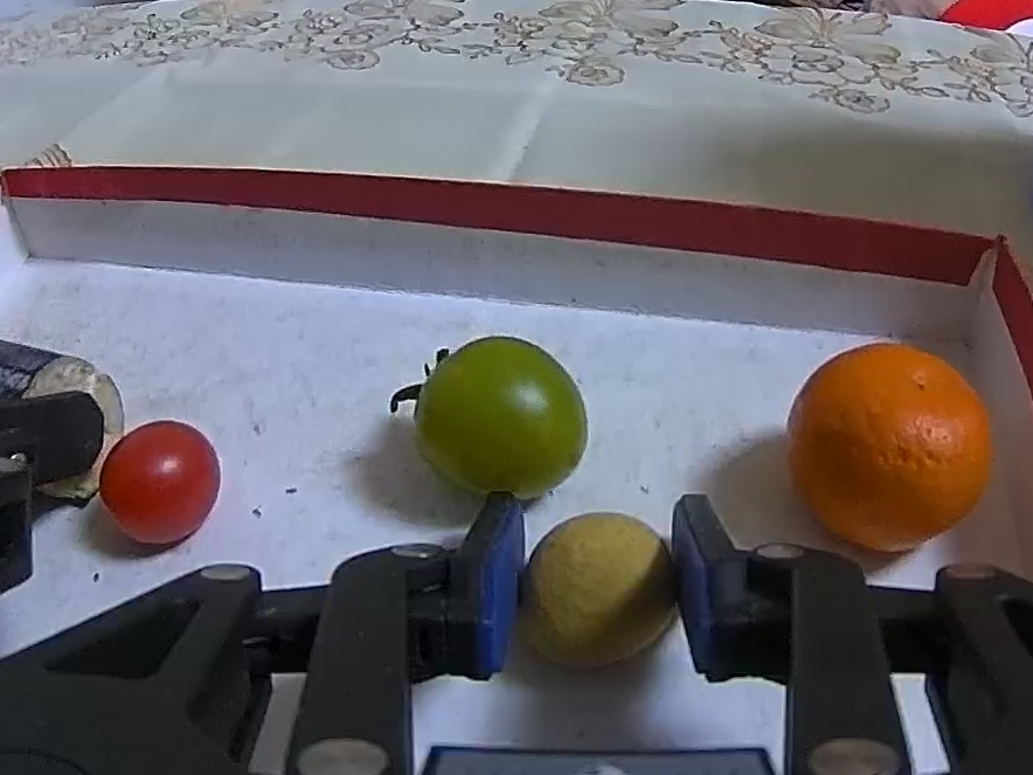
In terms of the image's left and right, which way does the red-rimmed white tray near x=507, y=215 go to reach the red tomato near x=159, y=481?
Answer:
left
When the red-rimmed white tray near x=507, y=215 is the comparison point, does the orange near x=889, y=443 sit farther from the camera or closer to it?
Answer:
closer
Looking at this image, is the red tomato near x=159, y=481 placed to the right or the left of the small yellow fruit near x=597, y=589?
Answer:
left
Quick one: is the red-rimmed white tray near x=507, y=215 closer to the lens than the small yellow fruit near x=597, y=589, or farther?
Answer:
farther
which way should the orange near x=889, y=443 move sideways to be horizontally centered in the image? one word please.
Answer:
left
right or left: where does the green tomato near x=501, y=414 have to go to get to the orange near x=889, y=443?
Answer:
right
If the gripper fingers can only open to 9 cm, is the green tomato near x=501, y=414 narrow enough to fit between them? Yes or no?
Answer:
yes
